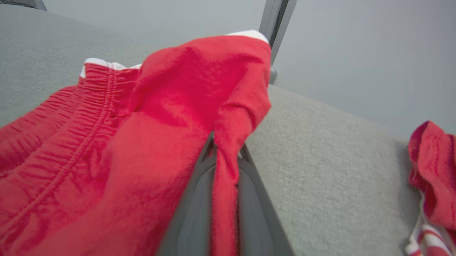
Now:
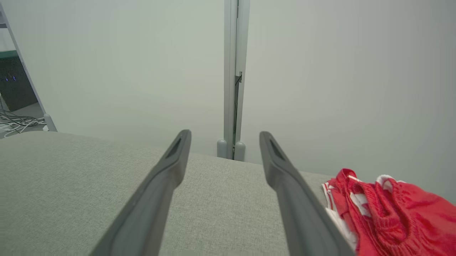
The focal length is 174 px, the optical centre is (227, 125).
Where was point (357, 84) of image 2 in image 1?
out of view
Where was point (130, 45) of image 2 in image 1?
out of view
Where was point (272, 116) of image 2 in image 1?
[331, 36]
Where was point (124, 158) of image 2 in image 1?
[110, 48]
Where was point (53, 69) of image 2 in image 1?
out of view
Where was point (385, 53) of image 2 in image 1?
out of view
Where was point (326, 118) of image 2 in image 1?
[408, 55]
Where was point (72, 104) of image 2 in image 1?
out of view
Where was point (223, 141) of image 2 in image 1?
hidden
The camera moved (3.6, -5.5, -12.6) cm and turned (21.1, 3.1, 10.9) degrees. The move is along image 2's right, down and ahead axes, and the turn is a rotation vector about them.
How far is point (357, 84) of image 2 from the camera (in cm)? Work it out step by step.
Match in image 1: out of view, so can't triangulate
Depth by eye ≈ 48.7 cm
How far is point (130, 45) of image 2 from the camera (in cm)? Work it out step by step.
Match in image 1: out of view, so can't triangulate
Depth by eye ≈ 60.0 cm
